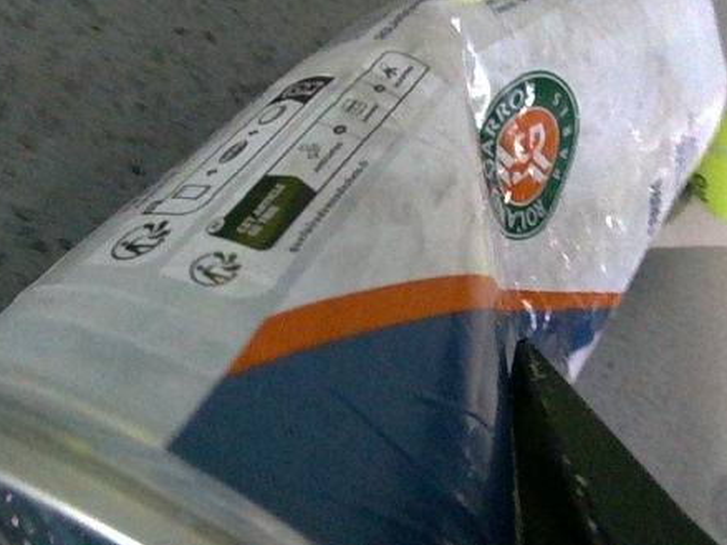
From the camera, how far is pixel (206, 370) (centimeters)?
The camera is 6.5 centimeters from pixel (206, 370).
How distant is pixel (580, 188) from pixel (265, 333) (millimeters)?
Roughly 85 millimeters.
